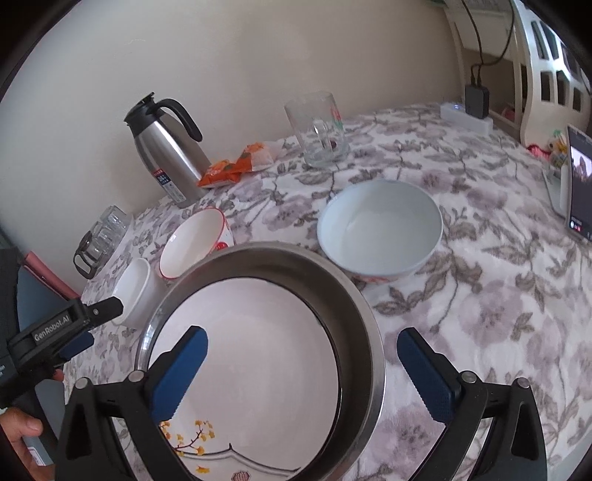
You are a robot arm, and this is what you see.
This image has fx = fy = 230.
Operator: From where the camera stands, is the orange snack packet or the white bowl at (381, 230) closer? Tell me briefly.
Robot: the white bowl
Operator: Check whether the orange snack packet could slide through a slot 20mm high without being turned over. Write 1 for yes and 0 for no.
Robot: 0
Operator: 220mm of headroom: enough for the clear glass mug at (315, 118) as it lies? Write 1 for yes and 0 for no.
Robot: 1
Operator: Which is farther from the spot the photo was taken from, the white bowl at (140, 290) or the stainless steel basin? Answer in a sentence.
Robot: That's the white bowl.
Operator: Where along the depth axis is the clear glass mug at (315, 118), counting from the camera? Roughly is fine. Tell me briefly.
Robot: 291mm, roughly.
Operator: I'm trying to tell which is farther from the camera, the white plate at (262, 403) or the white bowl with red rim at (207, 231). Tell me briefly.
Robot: the white bowl with red rim
